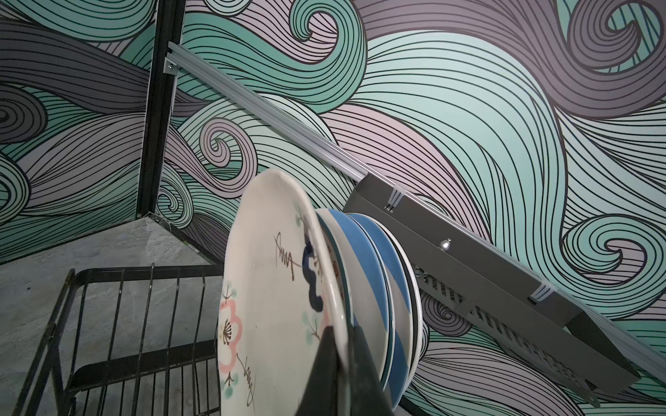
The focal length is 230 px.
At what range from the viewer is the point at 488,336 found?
1.562 feet

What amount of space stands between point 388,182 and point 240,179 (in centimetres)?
34.7

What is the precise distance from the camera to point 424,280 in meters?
0.31

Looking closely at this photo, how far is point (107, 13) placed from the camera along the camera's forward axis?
0.40 metres

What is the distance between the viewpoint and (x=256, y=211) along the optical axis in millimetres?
173

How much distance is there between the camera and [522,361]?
0.47m

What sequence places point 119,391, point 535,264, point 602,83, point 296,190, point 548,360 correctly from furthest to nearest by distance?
point 535,264, point 119,391, point 602,83, point 548,360, point 296,190

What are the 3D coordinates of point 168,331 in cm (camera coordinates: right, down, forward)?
(-32.2, 21.9, 43.2)

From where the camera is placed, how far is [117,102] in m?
0.47

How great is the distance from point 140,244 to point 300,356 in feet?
1.96

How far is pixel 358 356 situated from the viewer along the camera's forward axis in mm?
68

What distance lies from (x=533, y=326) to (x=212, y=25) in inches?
27.54

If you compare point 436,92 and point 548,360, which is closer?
point 548,360

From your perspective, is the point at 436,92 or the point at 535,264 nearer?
the point at 436,92

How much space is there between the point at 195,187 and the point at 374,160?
46.1 centimetres

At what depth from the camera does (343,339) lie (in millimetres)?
75

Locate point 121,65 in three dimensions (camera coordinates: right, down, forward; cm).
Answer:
(-42.4, -25.2, 44.9)
